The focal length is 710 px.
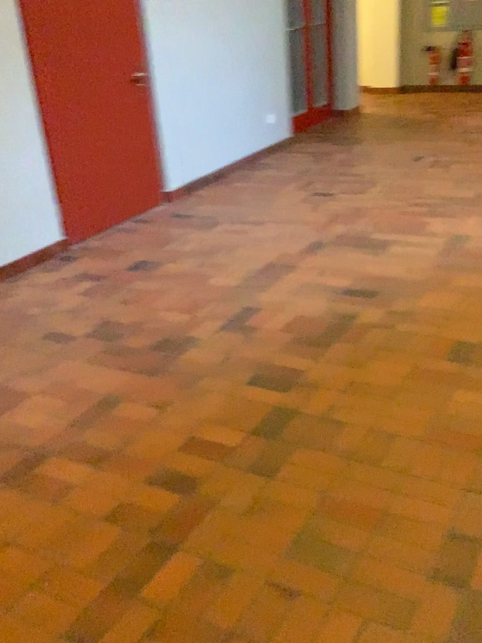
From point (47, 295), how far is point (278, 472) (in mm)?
2151

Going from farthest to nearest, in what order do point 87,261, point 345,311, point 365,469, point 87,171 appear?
point 87,171
point 87,261
point 345,311
point 365,469

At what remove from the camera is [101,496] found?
2.45 m

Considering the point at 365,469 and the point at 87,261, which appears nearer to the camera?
the point at 365,469

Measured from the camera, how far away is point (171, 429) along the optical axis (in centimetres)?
278

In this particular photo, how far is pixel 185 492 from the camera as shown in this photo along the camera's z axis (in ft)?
7.95

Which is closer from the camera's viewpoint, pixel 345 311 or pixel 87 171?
pixel 345 311

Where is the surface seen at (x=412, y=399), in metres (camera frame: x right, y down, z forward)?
(0.68, 0.31, 2.82)

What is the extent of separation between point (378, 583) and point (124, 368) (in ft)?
5.37

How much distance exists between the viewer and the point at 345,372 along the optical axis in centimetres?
305

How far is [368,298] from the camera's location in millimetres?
3709

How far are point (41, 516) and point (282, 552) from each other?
819 millimetres

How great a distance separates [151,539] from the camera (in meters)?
2.23

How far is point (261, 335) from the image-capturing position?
11.3 ft

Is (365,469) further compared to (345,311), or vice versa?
(345,311)

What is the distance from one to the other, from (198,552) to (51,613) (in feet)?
1.45

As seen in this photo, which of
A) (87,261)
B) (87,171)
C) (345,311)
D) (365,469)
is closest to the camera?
(365,469)

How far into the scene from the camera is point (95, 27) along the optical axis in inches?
189

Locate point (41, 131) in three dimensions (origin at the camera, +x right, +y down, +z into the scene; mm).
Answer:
(-1282, -1220, 4588)

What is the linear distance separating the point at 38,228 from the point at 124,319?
1.33 meters

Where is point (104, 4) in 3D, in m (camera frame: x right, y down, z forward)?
(-0.92, -2.15, 4.81)

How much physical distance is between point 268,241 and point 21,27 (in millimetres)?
1996

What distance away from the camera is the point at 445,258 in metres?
4.14
